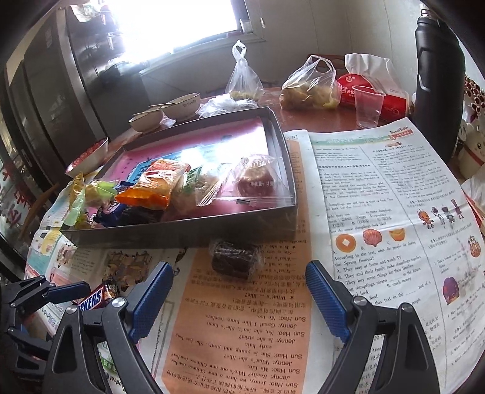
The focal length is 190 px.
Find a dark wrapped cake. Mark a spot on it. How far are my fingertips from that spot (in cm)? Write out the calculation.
Where the fingertips would meet: at (242, 263), depth ≈ 12.9 cm
Dark wrapped cake: at (235, 255), depth ≈ 12.1 cm
Forward = object depth - fingertip depth = 12.1 - 12.9 = -0.8 cm
Right of the fingertips ≈ -0.5 cm
Down from the fingertips ≈ -0.8 cm
Distance = √(forward² + right² + down²) = √((-0.8)² + (-0.5)² + (-0.8)²) = 1.2 cm
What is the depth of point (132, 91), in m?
0.89
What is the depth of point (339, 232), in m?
0.14
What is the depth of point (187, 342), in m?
0.11
